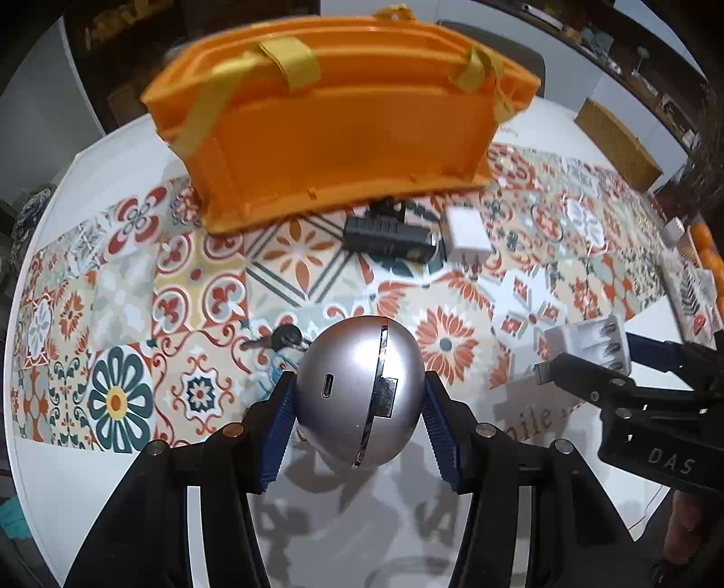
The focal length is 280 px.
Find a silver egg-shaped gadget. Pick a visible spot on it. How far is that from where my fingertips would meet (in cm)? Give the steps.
Where the fingertips would meet: at (358, 380), depth ≈ 13.1 cm
Silver egg-shaped gadget: at (359, 391), depth ≈ 9.5 cm
Ahead = object depth − fingertip depth = 9.5 − 13.1 = -3.6 cm
Right of the fingertips ≈ 0.1 cm
Down from the fingertips ≈ -0.5 cm
Distance = √(ahead² + right² + down²) = √((-3.6)² + 0.1² + (-0.5)²) = 3.6 cm
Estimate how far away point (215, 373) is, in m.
0.179
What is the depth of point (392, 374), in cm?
9.9
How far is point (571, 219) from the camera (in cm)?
27.2
